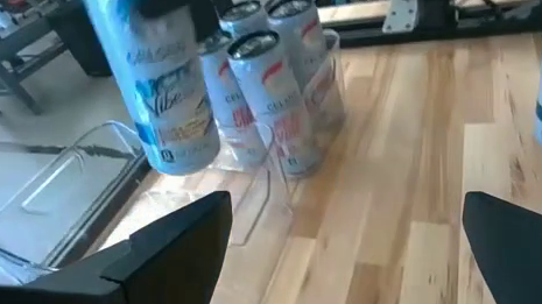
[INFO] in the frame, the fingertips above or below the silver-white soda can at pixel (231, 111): Below
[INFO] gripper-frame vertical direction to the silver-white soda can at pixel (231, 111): Down
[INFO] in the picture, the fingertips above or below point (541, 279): Above
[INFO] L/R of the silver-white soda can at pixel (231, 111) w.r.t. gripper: Left
